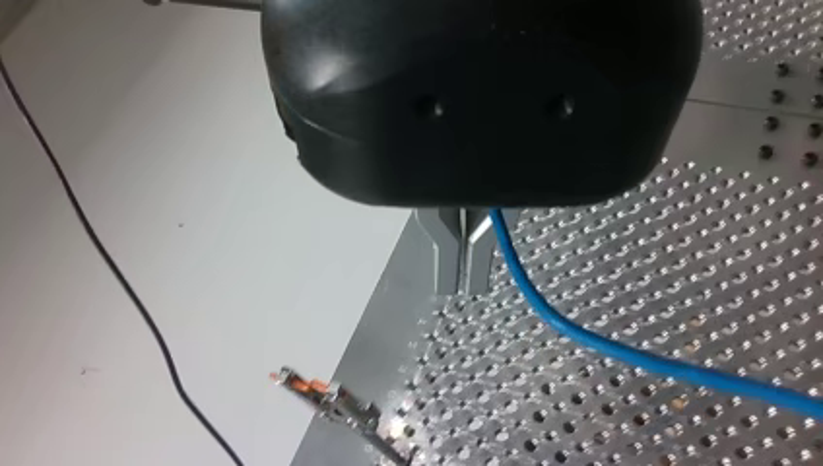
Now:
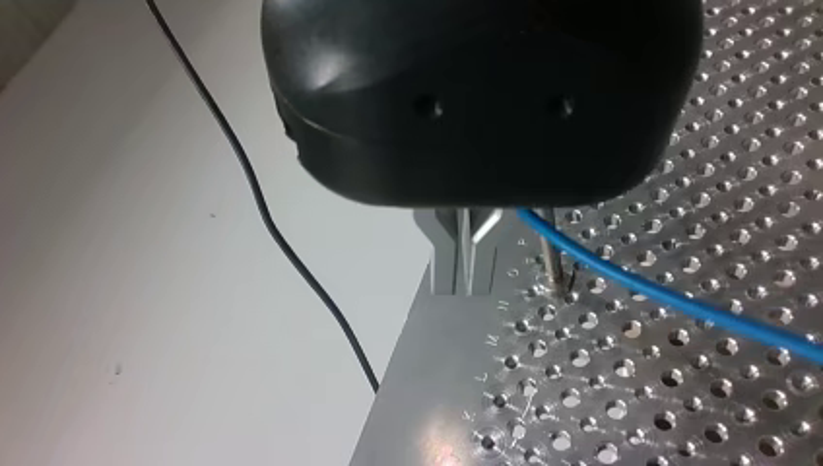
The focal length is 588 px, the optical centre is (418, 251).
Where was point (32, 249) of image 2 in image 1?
[6, 240]
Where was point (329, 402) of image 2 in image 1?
[273, 422]
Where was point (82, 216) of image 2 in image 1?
[56, 211]
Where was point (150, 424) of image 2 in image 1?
[110, 426]
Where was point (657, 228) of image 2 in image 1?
[475, 426]
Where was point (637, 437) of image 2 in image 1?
out of view
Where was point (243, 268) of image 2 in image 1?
[205, 283]
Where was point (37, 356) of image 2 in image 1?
[8, 349]
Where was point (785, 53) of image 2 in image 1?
[601, 279]
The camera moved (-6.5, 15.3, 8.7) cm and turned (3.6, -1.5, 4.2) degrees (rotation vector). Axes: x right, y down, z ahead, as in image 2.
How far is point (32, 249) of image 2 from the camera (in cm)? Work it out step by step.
Same point in image 1: (6, 240)
Lens distortion: small
Corrected for the turn = (6, 240) rotated by (-3.6, 1.5, -4.2) degrees = (29, 306)
Shift in y = 306 - 249 = 57 px
Pixels from centre = 306 - 251 = 55 px
Depth = (focal length · move down - pixels from centre · move ahead) / shift = (588 · 15.3 - 55 · 8.7) / 57 = (8996.4 - 478.5) / 57 = 8517.9 / 57 = 149.4 cm
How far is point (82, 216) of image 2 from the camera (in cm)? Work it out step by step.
Same point in image 1: (56, 211)
Lens distortion: small
Corrected for the turn = (56, 211) rotated by (-3.6, 1.5, -4.2) degrees = (77, 274)
Shift in y = 274 - 216 = 58 px
Pixels from centre = 274 - 251 = 23 px
Depth = (focal length · move down - pixels from centre · move ahead) / shift = (588 · 15.3 - 23 · 8.7) / 58 = (8996.4 - 200.1) / 58 = 8796.3 / 58 = 151.7 cm
